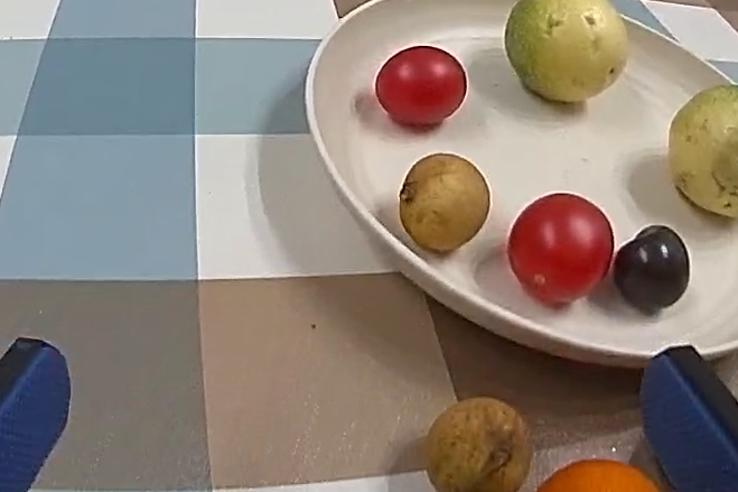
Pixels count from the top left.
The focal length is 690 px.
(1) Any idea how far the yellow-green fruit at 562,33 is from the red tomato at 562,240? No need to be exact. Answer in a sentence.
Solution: The distance is about 11cm.
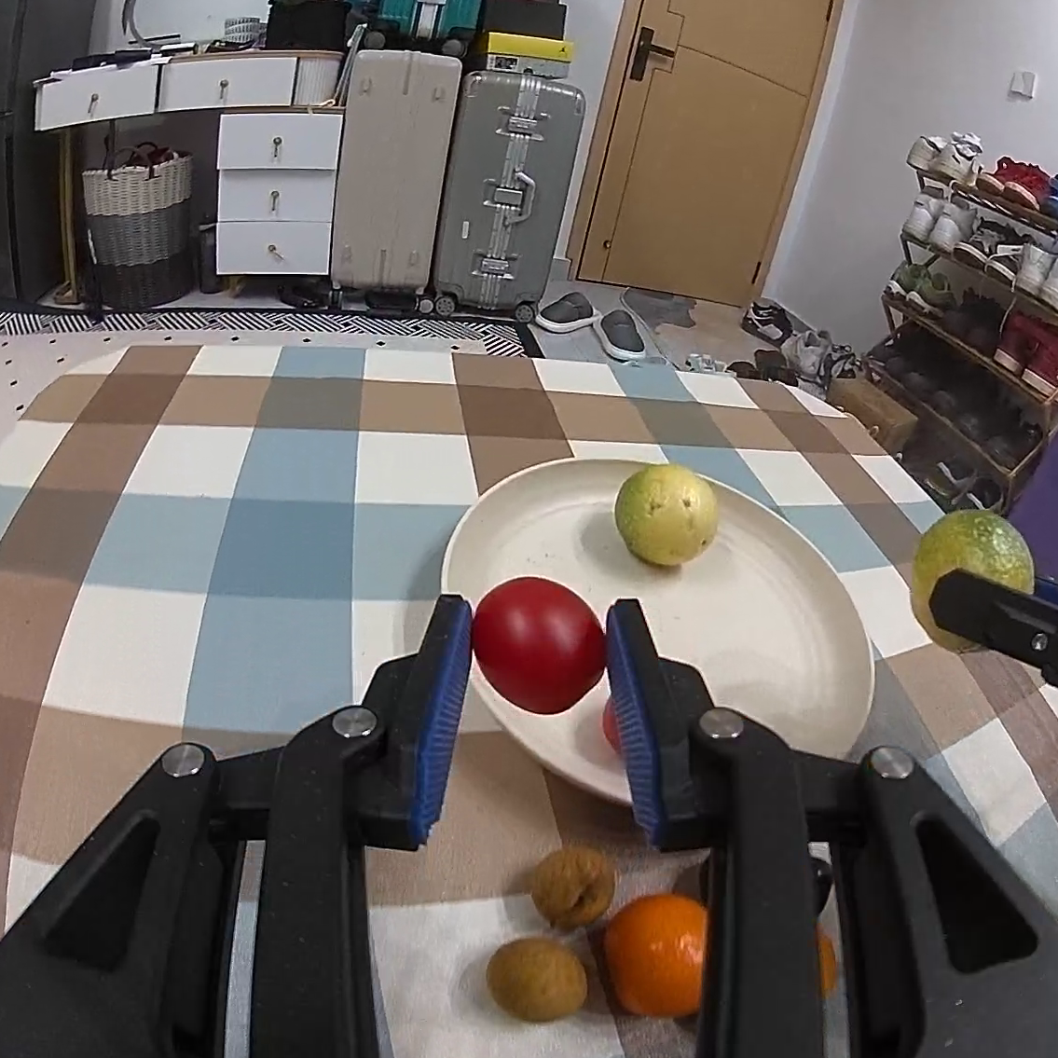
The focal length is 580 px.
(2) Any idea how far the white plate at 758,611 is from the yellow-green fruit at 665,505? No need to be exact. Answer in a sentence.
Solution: The distance is about 8cm.
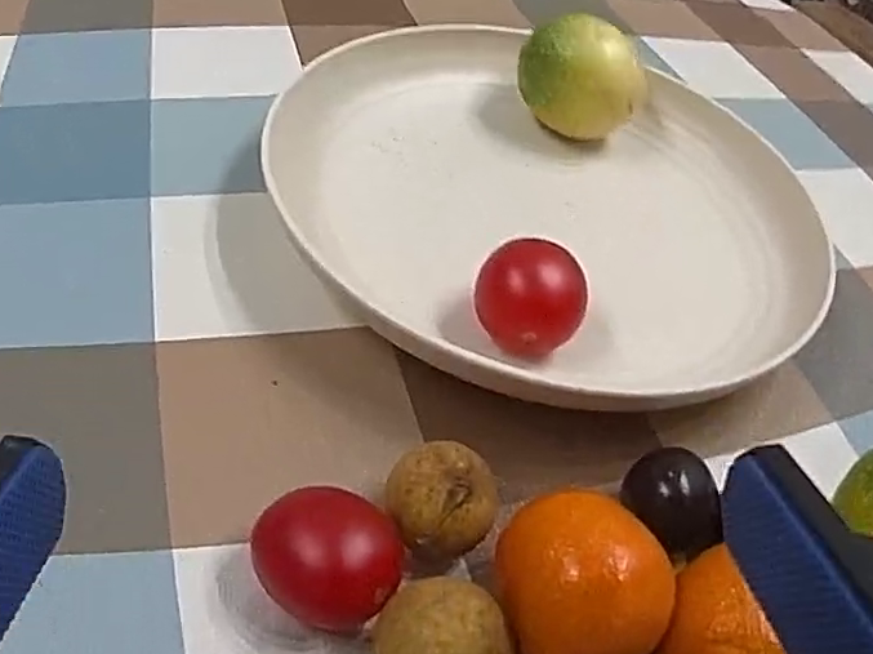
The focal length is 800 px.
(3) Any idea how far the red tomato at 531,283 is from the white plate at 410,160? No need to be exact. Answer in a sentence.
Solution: The distance is about 10cm.
